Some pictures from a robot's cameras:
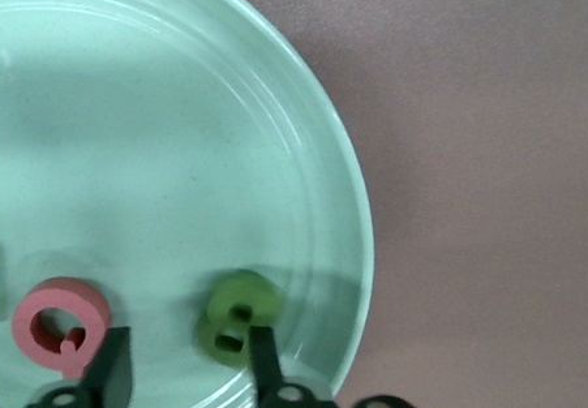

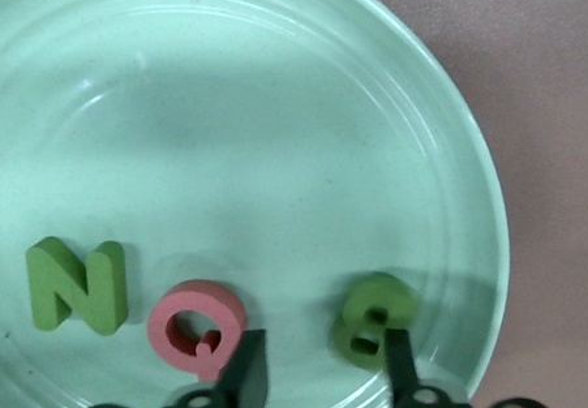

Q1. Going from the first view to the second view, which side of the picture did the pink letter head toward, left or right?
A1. Right

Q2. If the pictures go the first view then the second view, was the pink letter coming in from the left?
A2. Yes

